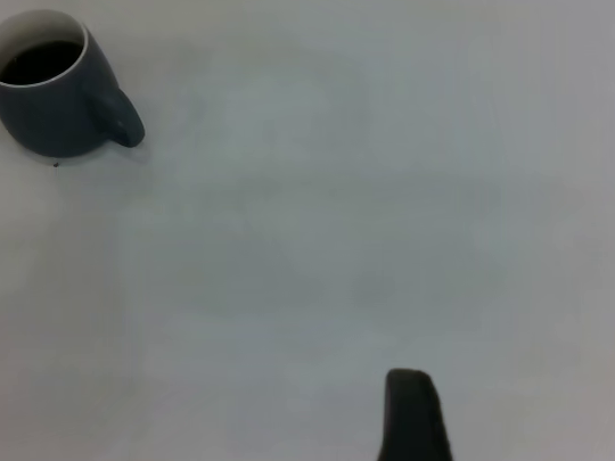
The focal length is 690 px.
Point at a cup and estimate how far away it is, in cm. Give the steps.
Pixel: (50, 97)
Opposite edges: (3, 122), (107, 62)
Span in the image = √((107 − 3)² + (122 − 62)²) = 120 px
Physical span ≈ 9.5 cm
Distance = focal length × physical span ÷ span in the image = 690 × 9.5 ÷ 120 = 54.6 cm
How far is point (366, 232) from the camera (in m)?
0.534
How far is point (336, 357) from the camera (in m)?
0.486
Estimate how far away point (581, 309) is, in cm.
50.3
